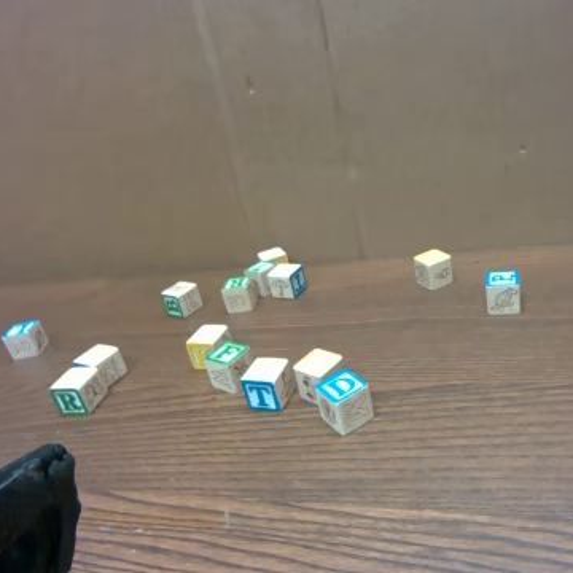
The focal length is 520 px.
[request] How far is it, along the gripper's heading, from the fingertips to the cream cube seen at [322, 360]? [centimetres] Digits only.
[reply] 27.4
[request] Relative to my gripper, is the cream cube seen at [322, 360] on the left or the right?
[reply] left
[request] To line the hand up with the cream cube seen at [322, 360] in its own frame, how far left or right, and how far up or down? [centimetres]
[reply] left: 2.1 / down: 15.3
